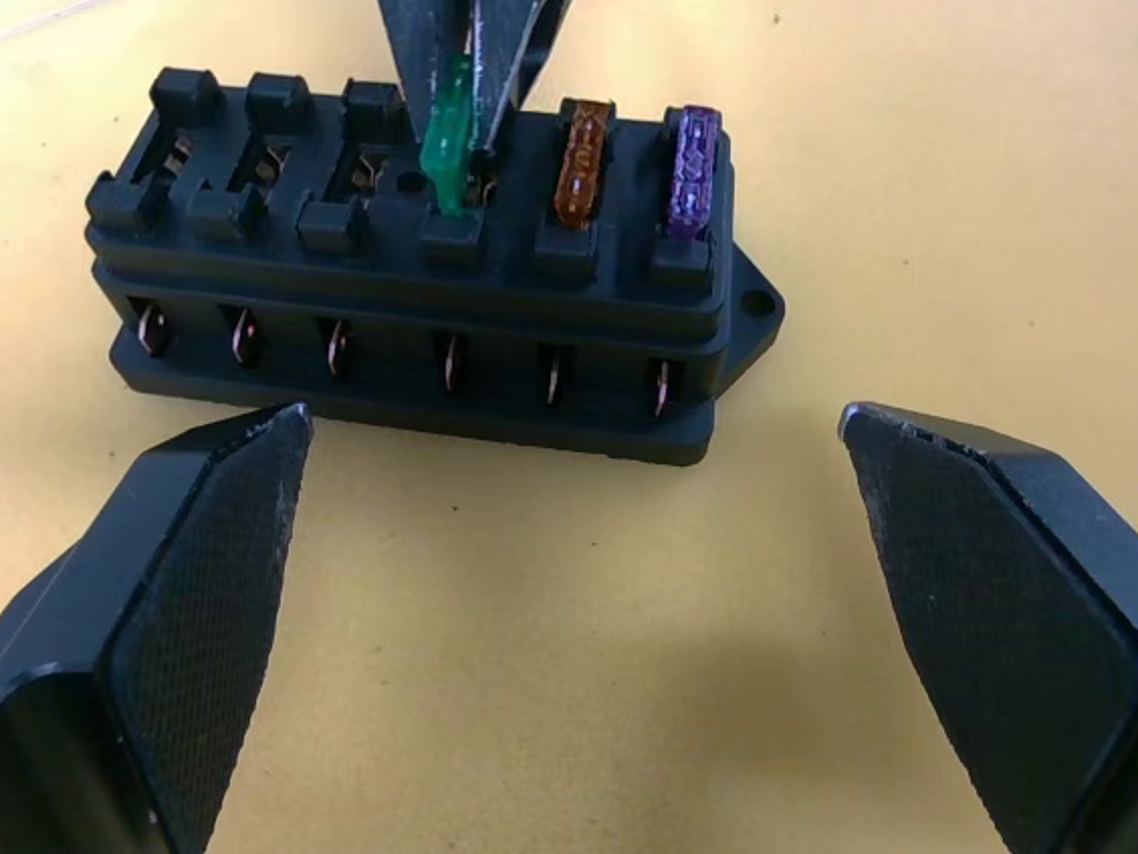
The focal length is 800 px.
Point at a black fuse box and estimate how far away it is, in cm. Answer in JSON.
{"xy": [281, 263], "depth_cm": 10.5}
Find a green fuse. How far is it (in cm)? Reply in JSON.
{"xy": [450, 112], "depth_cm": 9.8}
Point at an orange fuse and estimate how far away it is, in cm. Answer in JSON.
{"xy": [580, 172], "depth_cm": 10.1}
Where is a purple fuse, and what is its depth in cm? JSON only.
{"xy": [697, 132], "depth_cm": 10.5}
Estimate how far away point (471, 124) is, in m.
0.099
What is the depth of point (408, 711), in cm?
10.1
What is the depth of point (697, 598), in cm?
10.6
